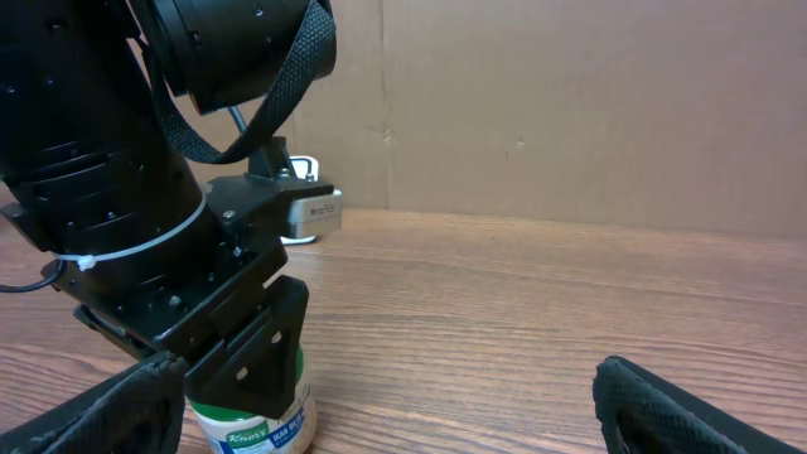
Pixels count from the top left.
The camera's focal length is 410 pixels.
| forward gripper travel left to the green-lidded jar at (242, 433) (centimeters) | 8.1 |
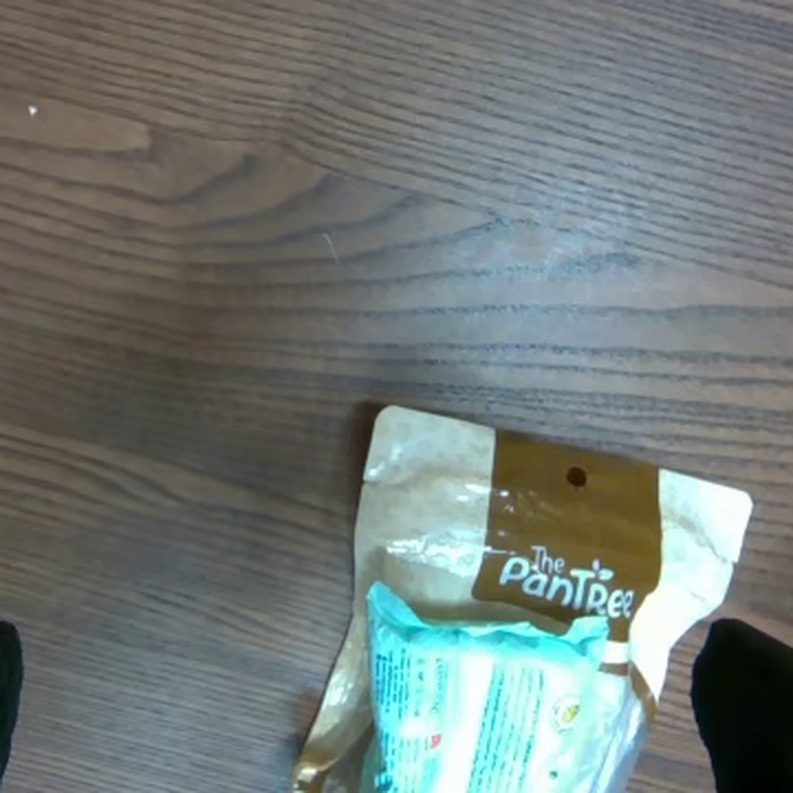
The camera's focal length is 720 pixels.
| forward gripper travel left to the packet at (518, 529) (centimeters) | 12.8 |
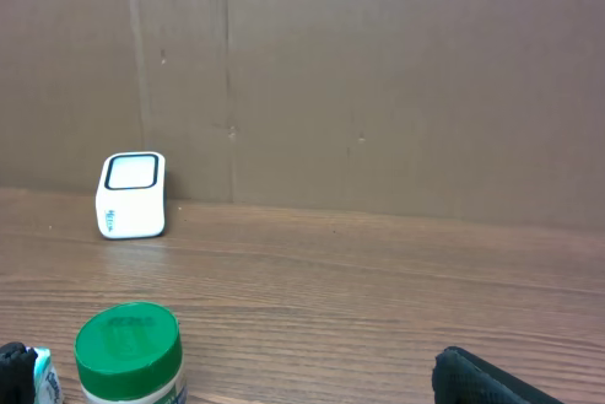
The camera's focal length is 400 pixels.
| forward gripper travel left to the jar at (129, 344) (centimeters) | 12.0 |
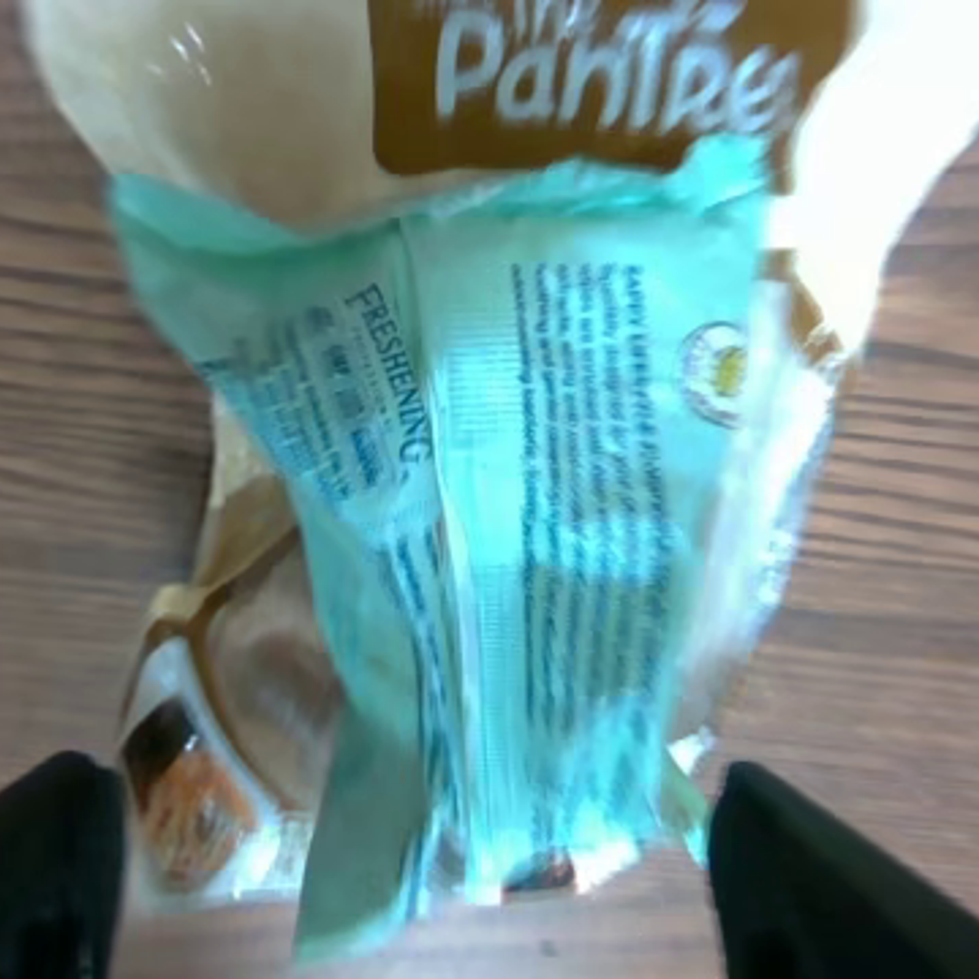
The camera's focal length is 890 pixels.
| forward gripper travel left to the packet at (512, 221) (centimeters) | 3.8 |
